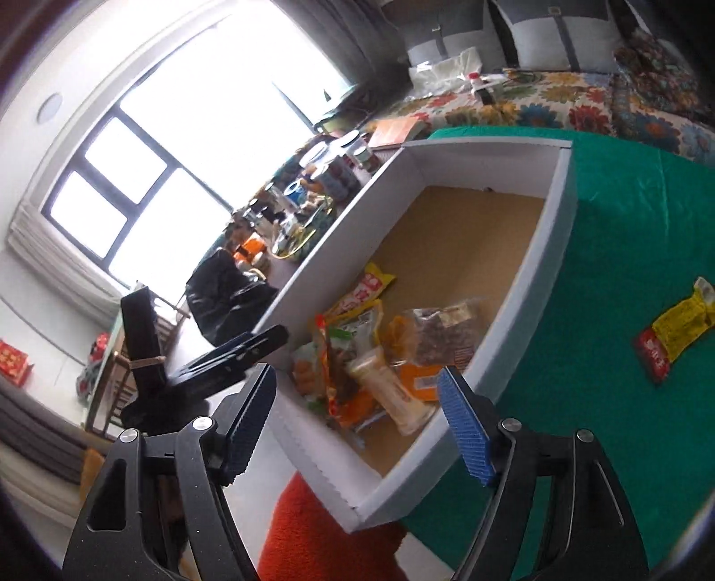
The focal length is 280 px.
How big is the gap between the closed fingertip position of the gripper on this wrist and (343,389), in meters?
0.24

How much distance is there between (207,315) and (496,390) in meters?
0.82

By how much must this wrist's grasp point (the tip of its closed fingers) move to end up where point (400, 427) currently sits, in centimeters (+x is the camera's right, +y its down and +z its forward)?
(5.1, 11.1, 15.8)

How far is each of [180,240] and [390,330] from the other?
290.0 centimetres

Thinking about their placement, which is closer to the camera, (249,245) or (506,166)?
(506,166)

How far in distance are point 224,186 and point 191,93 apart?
1073mm

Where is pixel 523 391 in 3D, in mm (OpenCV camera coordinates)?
(169, 94, 228)

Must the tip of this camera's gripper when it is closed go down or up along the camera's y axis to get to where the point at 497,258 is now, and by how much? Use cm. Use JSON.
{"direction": "up", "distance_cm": 8.7}

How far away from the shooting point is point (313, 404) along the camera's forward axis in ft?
1.24

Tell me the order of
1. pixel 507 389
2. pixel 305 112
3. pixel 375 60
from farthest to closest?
pixel 305 112, pixel 375 60, pixel 507 389

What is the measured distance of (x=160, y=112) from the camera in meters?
1.75

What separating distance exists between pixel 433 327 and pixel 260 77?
2.62m

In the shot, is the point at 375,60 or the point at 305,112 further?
the point at 305,112

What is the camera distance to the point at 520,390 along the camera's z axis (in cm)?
23.1

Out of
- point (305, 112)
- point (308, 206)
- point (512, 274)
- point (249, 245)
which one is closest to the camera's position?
point (512, 274)

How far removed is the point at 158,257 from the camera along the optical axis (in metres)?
2.38

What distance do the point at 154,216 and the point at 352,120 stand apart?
221.5cm

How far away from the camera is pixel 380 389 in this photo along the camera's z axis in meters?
0.32

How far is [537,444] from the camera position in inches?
2.31

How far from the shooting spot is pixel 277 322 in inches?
16.67

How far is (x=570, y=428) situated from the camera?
0.578 feet

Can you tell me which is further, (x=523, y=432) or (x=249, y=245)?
(x=249, y=245)

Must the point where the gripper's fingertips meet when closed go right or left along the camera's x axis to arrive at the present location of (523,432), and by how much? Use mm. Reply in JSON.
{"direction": "right", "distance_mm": 49}

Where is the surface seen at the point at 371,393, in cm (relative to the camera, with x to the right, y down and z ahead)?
(2.1, 11.8, 32.8)

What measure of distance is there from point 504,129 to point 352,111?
1225 mm

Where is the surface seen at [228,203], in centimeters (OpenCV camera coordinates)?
(-125.6, -93.6, 245.7)

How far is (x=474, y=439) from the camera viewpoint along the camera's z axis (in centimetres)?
7.1
